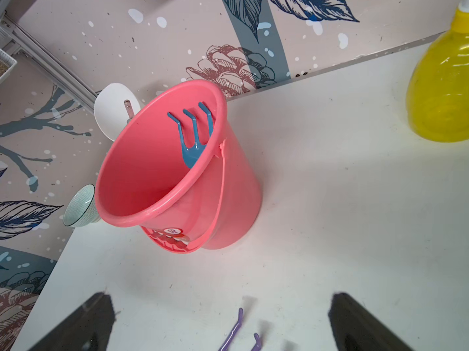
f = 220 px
axial distance tip to the yellow spray bottle near [462, 87] ... 18cm
the yellow spray bottle near [462, 87] lateral offset from jaws ... 24cm to the right
up-down alignment to the yellow spray bottle near [462, 87], tool frame ... 6cm up
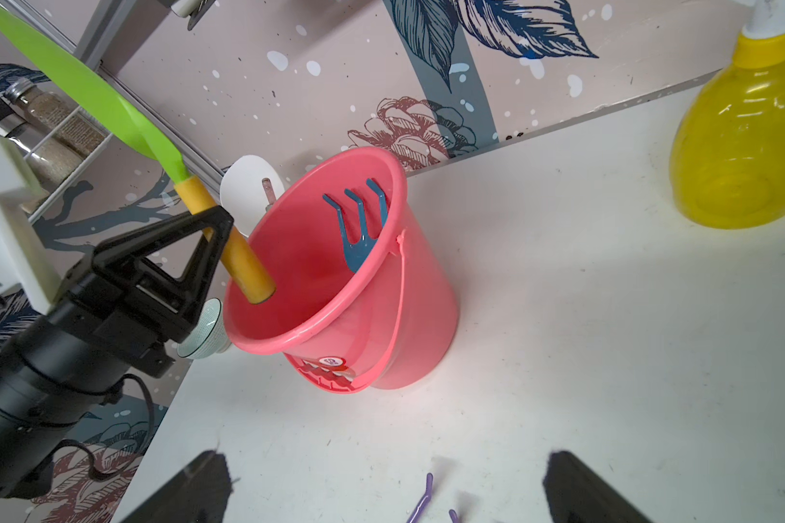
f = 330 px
axial distance tip to the yellow spray bottle near [757, 134] ... 18cm
the yellow spray bottle near [757, 134] lateral offset from jaws ... 25cm to the right
up-down alignment to the yellow spray bottle near [757, 134], tool frame ... 7cm up
